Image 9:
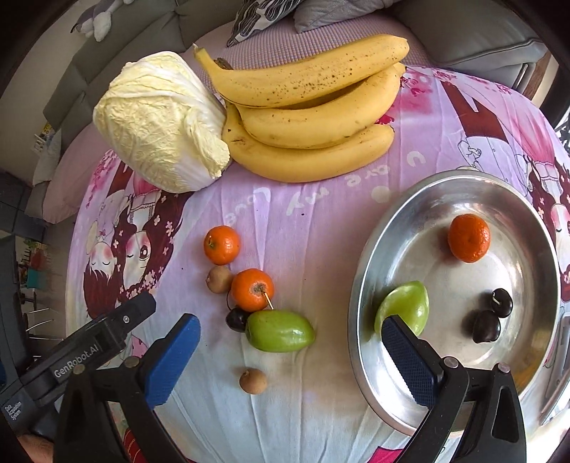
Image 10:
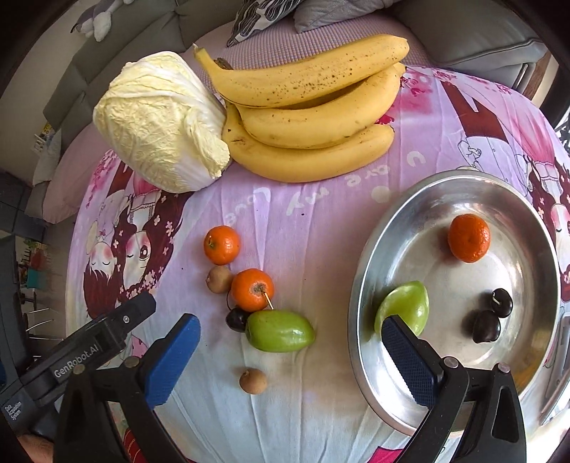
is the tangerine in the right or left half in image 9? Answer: right
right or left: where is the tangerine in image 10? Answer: right
